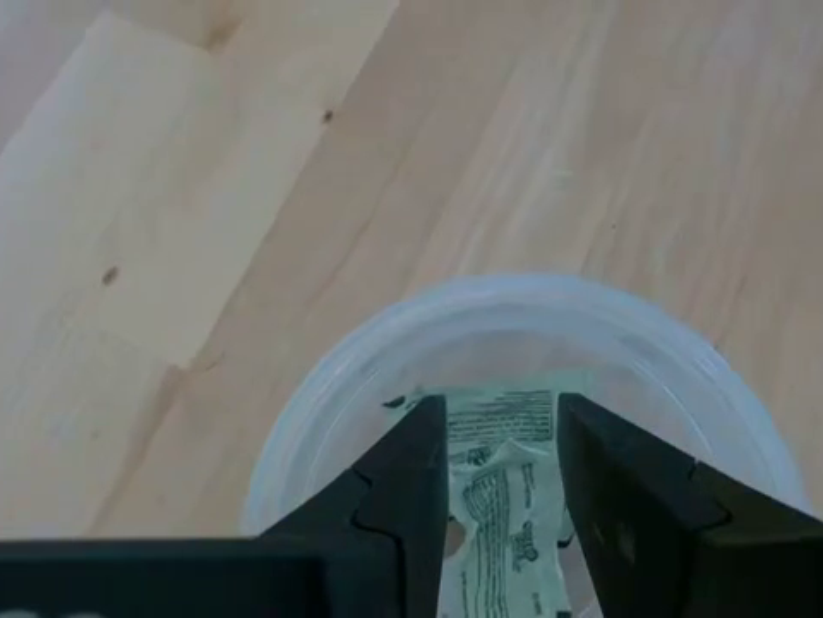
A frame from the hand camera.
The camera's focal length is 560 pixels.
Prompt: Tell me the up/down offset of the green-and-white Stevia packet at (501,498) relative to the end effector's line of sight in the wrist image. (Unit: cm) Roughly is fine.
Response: Looks like 3 centimeters down.

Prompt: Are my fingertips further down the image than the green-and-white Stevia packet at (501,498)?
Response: No.

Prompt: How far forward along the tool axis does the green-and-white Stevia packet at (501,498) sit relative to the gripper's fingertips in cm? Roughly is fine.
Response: 2 centimeters in the pointing direction.

